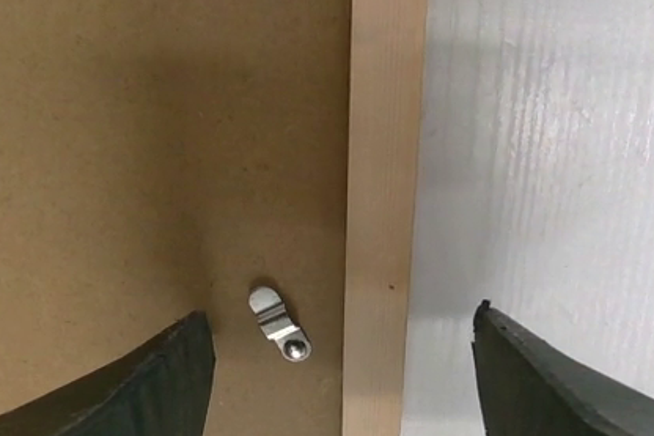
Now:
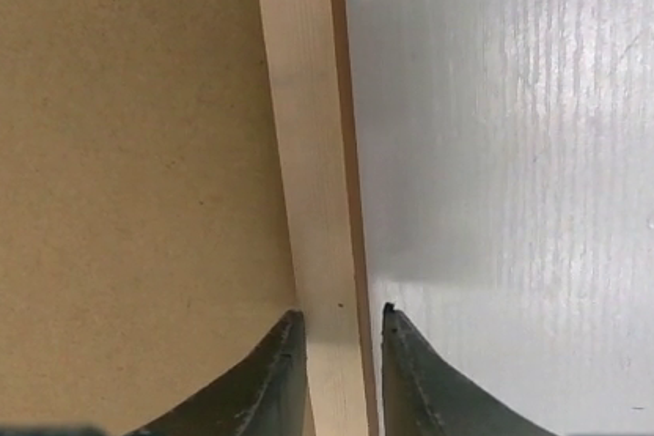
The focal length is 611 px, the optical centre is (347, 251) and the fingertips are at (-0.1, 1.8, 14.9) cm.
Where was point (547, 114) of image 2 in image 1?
[598, 141]
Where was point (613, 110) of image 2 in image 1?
out of view
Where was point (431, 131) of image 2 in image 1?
[484, 147]
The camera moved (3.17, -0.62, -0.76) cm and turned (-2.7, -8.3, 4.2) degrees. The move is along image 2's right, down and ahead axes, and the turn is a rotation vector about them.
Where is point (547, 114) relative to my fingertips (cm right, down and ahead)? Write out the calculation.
Match in image 1: (598, 141)
Lens distortion: small
With the camera's turn undone = (598, 141) rotated by (2.7, 8.3, -4.2) degrees = (701, 78)
Shift in x = 701 − 547 = 154 px
Pixels from centre = 701 − 347 = 354 px
Depth = (focal length × move right − pixels from centre × move ahead) ÷ shift = (611 × 3.17 − 354 × (-0.76)) ÷ 154 = (1936.87 − (-269.04)) ÷ 154 = 2205.91 ÷ 154 = 14.3 cm
Right of the camera = (x − centre x) × depth ÷ focal length = (547 − 347) × 14.3 ÷ 611 = 4.7 cm
Down from the camera = (y − centre y) × depth ÷ focal length = (114 − 251) × 14.3 ÷ 611 = -3.2 cm
Offset = (right, down, depth) − fingertips = (4.7, -3.2, 14.3) − (-0.1, 1.8, 14.9) = (4.8, -5.0, -0.6) cm
If I closed now, would that point be between the fingertips? no
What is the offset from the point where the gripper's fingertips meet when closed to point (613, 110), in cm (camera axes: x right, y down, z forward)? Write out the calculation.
Match in image 1: out of view, so can't triangulate
Estimated depth ≈ 14.0 cm
Right of the camera = (x − centre x) × depth ÷ focal length = (613 − 347) × 14.0 ÷ 611 = 6.1 cm
Down from the camera = (y − centre y) × depth ÷ focal length = (110 − 251) × 14.0 ÷ 611 = -3.2 cm
Offset = (right, down, depth) − fingertips = (6.1, -3.2, 14.0) − (-0.1, 1.8, 14.9) = (6.2, -5.0, -0.9) cm
If I closed now, would that point be between the fingertips? no
